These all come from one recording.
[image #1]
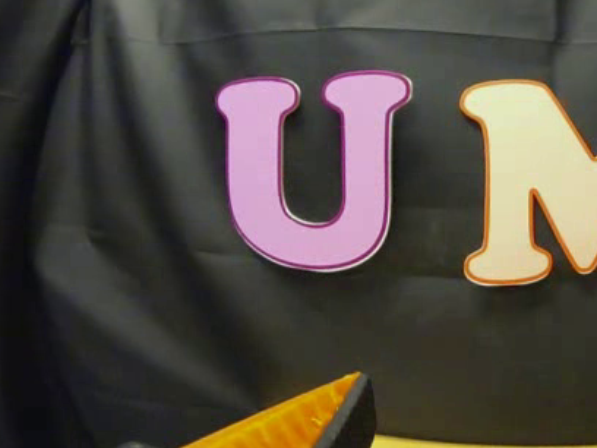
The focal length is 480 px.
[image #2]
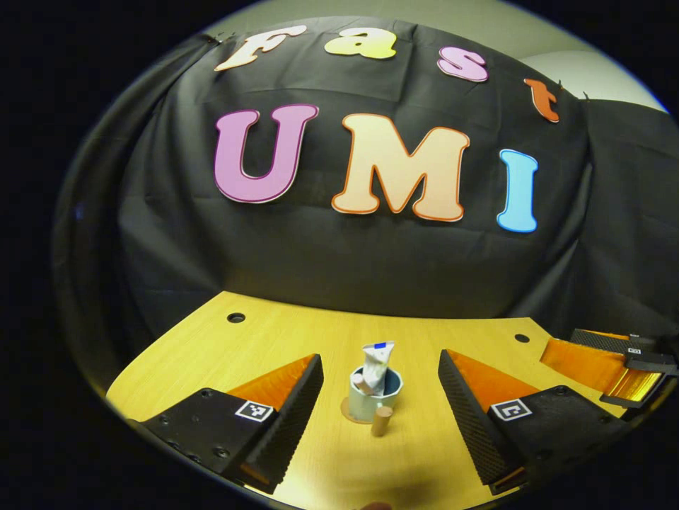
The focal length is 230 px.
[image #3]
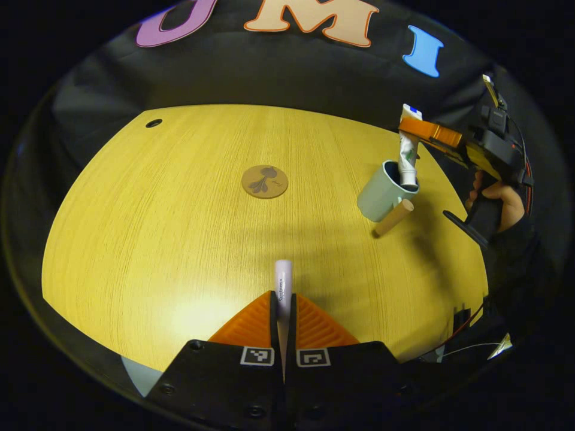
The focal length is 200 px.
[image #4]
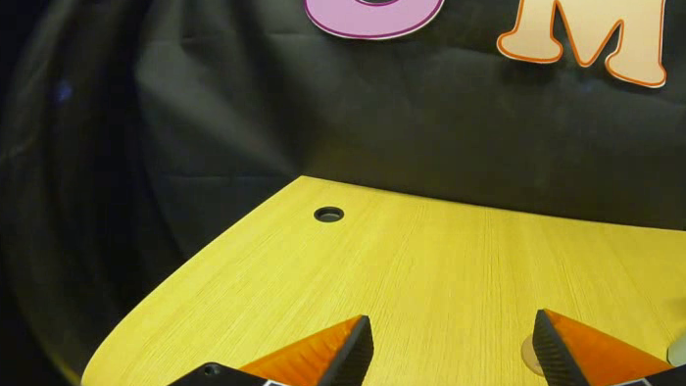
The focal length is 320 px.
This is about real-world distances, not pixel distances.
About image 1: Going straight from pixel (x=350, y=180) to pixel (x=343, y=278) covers 154 millimeters.
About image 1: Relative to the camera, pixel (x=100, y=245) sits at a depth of 836 millimeters.
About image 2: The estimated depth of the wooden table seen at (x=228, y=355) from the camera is 435 millimeters.
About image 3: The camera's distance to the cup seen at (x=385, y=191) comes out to 286 millimeters.
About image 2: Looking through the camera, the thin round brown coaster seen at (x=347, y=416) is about 306 millimeters away.
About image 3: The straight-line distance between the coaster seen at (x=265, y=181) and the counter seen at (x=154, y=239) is 221 millimeters.
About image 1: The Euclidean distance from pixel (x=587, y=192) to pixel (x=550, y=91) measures 159 millimeters.
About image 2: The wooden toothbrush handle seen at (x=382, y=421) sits 229 millimeters from the camera.
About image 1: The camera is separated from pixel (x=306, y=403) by 132 millimeters.
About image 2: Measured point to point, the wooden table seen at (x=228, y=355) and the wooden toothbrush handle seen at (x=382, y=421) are 378 millimeters apart.
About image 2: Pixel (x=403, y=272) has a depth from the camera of 625 millimeters.
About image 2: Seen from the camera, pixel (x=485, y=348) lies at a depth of 506 millimeters.
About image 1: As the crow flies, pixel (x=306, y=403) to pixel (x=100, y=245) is 801 millimeters.
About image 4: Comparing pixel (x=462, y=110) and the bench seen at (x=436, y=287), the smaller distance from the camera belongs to the bench seen at (x=436, y=287).
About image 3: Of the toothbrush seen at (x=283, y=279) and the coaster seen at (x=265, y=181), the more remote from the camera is the coaster.
